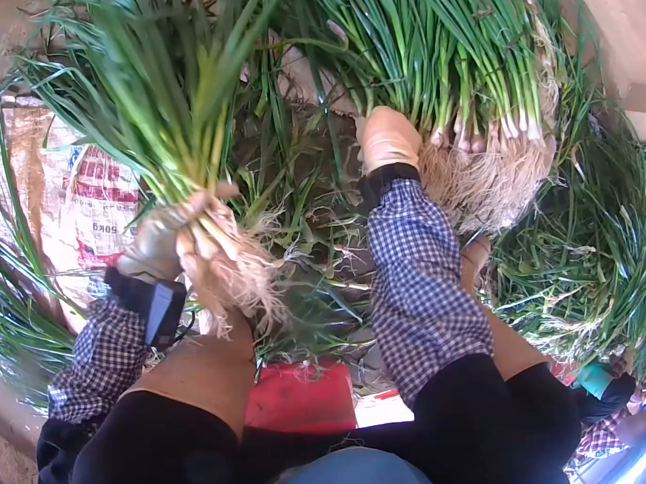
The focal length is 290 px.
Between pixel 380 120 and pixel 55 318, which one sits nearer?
pixel 380 120

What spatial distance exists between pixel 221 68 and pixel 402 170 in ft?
0.819

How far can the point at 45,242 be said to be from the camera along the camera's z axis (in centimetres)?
34.8

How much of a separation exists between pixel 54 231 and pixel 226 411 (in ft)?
1.430

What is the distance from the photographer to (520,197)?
0.365 metres

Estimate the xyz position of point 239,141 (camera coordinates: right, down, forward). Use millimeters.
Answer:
(-128, -155, 415)

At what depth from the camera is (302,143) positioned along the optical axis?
1.380 ft

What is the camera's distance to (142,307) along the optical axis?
0.251 m

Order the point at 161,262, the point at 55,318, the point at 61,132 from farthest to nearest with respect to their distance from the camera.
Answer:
the point at 55,318, the point at 61,132, the point at 161,262

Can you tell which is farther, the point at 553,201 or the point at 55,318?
the point at 553,201

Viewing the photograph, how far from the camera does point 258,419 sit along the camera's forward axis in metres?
0.425

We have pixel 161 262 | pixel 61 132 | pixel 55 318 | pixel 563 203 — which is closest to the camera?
pixel 161 262

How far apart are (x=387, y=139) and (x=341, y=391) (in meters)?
0.447

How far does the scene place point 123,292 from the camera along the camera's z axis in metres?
0.243

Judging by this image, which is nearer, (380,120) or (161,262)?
(161,262)

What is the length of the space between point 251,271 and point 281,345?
270mm

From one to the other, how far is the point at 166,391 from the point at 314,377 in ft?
1.252

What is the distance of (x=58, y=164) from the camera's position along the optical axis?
33.2 cm

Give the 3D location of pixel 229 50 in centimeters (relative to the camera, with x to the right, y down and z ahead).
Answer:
(-11.2, -23.6, 28.7)

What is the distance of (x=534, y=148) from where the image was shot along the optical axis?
294 mm

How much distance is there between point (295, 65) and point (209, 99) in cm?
17.8

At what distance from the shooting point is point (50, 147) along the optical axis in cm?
31.3

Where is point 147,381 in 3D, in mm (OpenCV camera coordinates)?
(-151, 126, 199)
